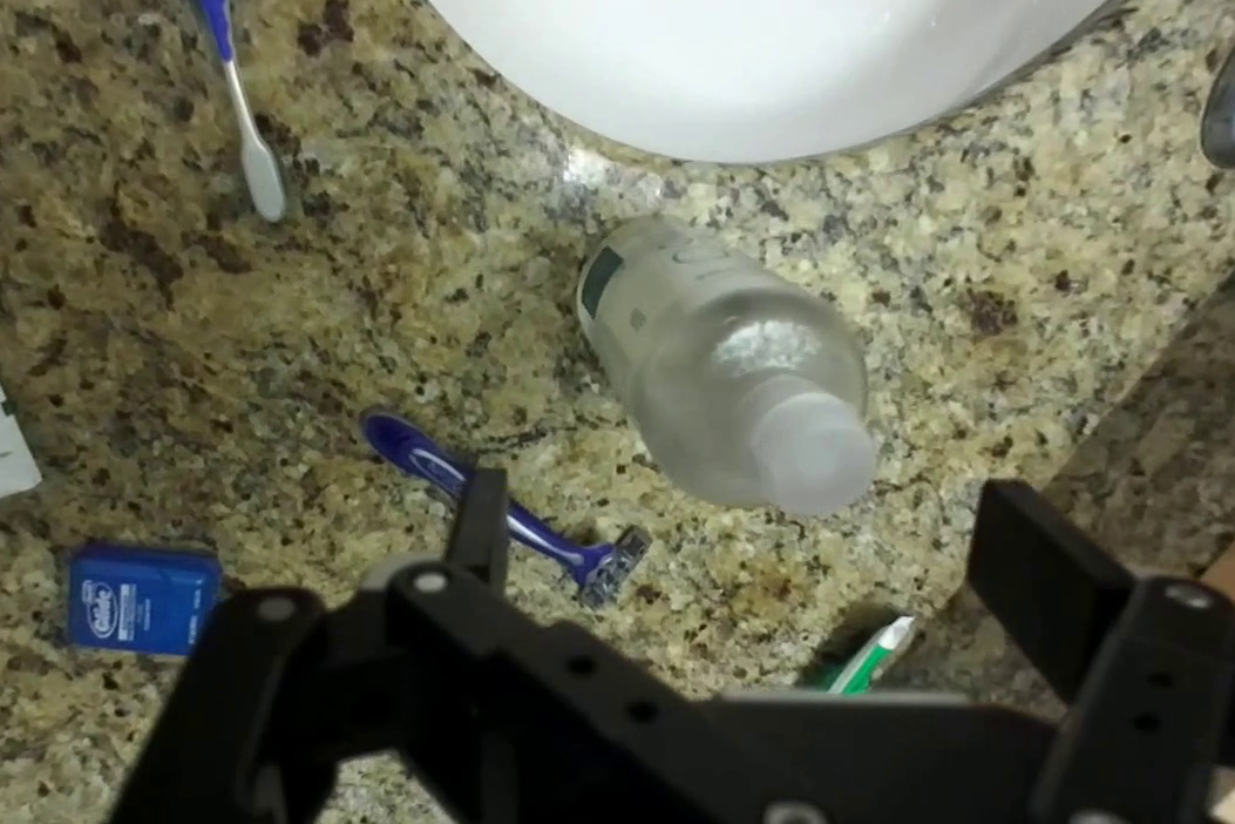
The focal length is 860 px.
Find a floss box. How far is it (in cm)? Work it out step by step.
Position in the image: (143, 600)
Opposite edges: (139, 652), (148, 548)
Apparent span = sqrt((148 - 139)**2 + (652 - 548)**2) = 104 px
Physical span ~ 4.1 cm
Distance from the camera = focal length * physical span / apparent span = 860 * 4.1 / 104 = 33.9 cm
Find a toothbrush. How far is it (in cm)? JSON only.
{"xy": [245, 132], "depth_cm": 27.0}
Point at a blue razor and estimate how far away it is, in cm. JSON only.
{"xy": [537, 535], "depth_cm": 33.2}
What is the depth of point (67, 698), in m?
0.35
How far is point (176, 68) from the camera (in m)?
0.28
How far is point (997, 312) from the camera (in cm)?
34.8
